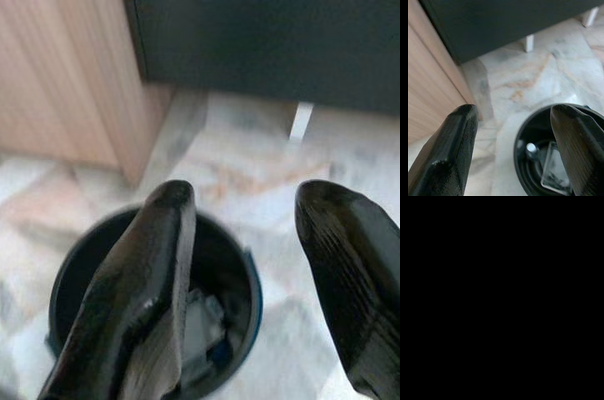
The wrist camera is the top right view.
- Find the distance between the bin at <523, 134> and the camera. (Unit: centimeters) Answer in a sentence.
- The depth of the bin at <523, 134> is 46.4 centimetres.
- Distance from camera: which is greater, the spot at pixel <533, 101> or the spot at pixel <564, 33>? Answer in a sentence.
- Of the spot at pixel <533, 101> and the spot at pixel <564, 33>, the one sitting further away is the spot at pixel <564, 33>.
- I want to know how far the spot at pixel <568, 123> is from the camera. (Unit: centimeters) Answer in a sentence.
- From the look of it, the spot at pixel <568, 123> is 7.9 centimetres from the camera.
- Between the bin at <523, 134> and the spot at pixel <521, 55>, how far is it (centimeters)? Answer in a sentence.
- A string stretched from the spot at pixel <521, 55> to the bin at <523, 134> would measure 54.4 centimetres.
